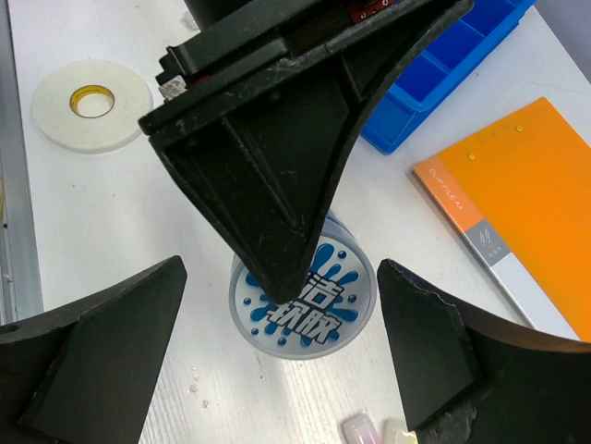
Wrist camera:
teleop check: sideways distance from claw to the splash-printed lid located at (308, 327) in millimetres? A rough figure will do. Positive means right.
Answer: 12
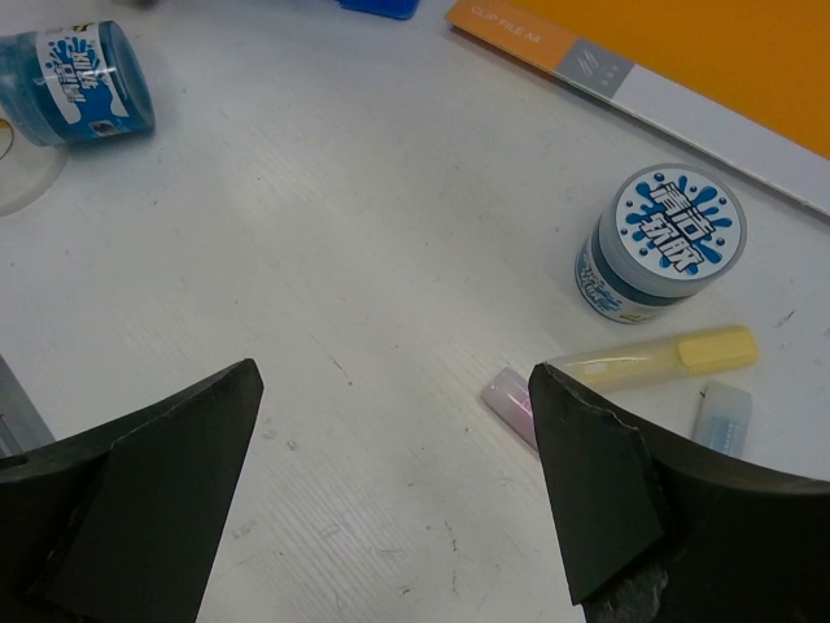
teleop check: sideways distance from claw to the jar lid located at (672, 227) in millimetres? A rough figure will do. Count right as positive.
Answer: 128
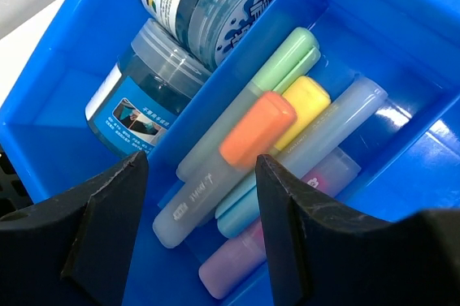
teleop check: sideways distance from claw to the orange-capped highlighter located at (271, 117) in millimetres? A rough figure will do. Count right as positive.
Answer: 36
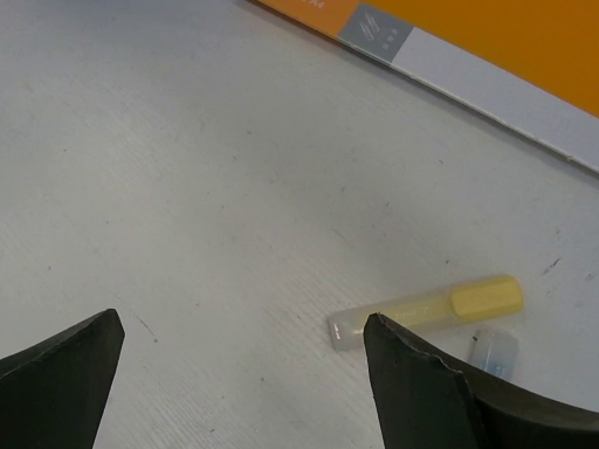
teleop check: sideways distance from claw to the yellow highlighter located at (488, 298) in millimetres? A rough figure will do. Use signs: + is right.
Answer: 141
